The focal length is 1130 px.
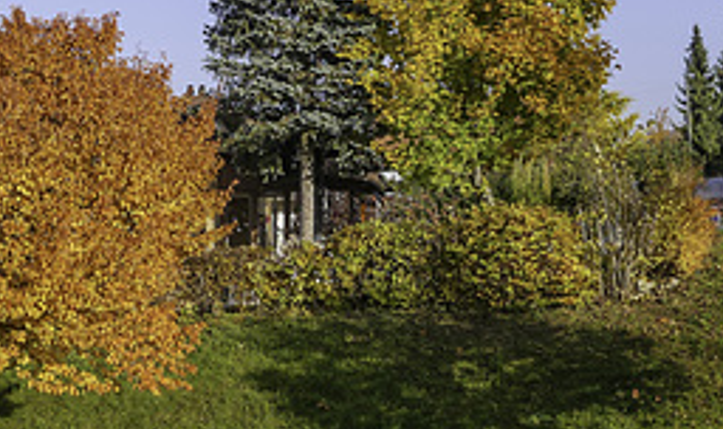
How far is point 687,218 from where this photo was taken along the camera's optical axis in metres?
23.0

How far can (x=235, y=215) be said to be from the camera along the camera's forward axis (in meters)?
35.6

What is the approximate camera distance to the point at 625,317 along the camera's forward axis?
20.6 metres

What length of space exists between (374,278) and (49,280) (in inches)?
389

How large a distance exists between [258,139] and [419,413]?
12.1 metres

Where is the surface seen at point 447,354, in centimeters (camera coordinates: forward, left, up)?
(1972, -150, -238)

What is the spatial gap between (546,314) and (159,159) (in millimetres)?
8172

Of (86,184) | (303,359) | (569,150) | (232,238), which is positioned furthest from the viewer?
(232,238)

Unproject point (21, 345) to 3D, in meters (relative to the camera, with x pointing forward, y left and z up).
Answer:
(13.81, 4.01, -1.52)

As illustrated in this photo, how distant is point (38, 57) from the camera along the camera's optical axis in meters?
19.7

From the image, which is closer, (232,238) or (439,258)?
(439,258)

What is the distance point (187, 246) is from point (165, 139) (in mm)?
1744

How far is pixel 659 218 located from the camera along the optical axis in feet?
74.0

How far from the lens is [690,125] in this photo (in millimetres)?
65450

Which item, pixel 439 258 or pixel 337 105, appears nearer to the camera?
pixel 439 258

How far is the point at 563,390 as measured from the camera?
59.6 feet

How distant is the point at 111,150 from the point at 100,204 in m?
1.11

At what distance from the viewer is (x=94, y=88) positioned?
18058mm

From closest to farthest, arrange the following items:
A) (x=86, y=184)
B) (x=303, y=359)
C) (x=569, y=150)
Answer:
(x=86, y=184), (x=303, y=359), (x=569, y=150)

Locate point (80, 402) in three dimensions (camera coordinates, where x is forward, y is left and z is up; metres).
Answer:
(19.47, 4.65, -3.07)

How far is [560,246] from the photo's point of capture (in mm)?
21649

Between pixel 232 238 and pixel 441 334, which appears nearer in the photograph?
pixel 441 334

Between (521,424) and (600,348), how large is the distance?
2745 mm
